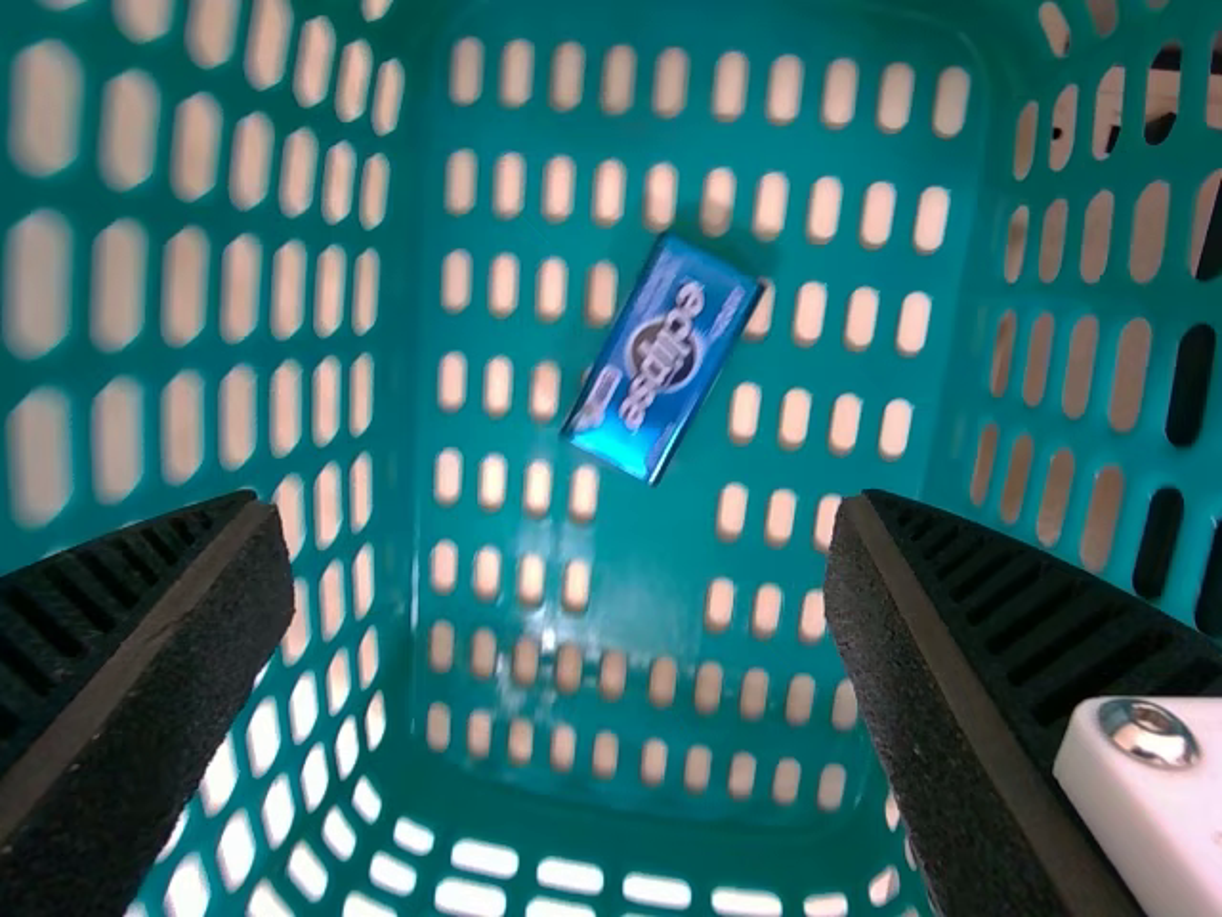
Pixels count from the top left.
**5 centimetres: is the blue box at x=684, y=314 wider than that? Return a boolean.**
False

